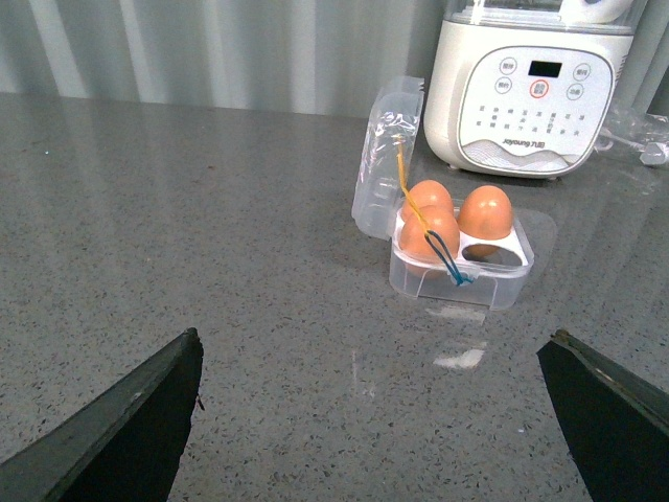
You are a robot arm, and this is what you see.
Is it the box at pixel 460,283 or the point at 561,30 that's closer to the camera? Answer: the box at pixel 460,283
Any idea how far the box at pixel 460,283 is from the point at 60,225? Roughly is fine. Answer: 35 centimeters
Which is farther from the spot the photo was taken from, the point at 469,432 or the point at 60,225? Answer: the point at 60,225
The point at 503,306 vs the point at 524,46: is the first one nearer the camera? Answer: yes
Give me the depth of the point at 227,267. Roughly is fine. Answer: 33 centimeters
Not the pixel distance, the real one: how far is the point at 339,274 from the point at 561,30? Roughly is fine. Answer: 35 centimeters
